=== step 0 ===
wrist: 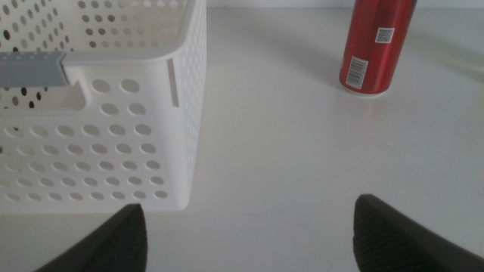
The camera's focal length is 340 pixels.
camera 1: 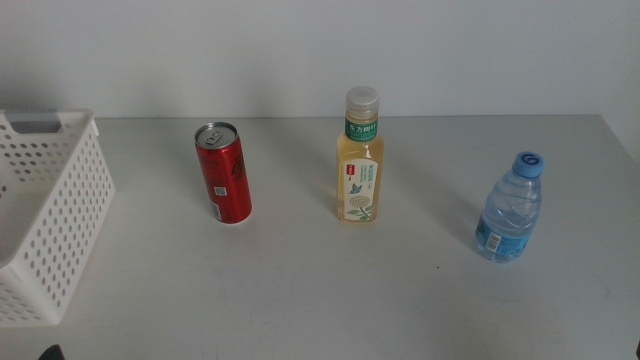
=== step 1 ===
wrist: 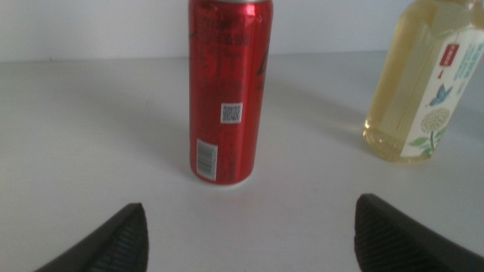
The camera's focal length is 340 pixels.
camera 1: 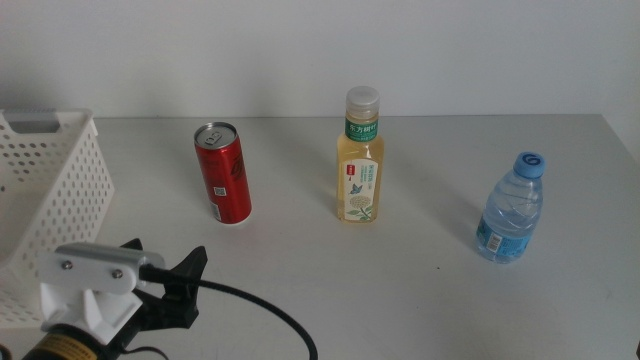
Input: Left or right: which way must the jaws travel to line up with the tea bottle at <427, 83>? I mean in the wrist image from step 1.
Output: Right.
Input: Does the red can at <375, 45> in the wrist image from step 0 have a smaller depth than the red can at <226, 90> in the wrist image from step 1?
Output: No.
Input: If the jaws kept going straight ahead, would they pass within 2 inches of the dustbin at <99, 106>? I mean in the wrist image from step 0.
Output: No.
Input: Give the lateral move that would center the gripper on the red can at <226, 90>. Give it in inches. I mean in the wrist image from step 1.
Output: 0.6 inches to the left.
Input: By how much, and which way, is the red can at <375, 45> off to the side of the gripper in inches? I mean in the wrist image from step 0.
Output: 4.9 inches to the right.
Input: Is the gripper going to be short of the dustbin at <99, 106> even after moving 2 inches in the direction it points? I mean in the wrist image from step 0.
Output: Yes.
